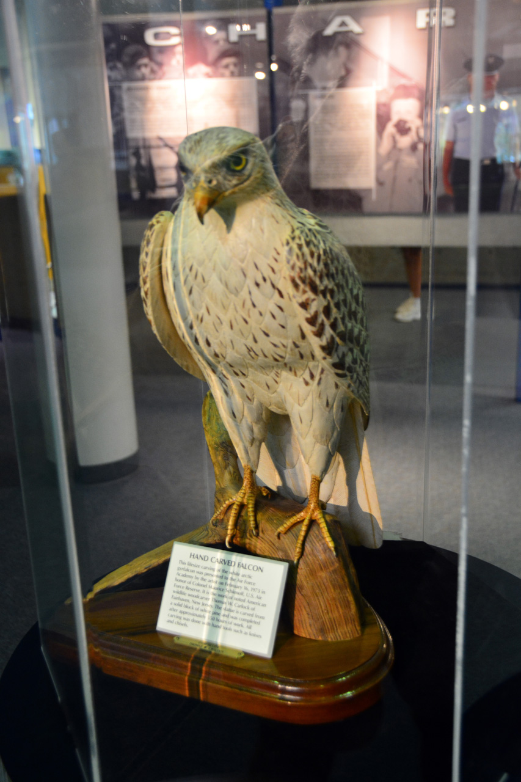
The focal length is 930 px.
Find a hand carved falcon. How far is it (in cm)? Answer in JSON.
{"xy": [265, 331], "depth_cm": 99.0}
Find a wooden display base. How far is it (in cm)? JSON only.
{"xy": [306, 633], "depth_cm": 106.0}
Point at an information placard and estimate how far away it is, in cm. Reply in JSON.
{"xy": [222, 598], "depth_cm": 104.9}
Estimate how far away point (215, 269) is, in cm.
97.5
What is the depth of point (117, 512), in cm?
126.5
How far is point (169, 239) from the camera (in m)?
1.01
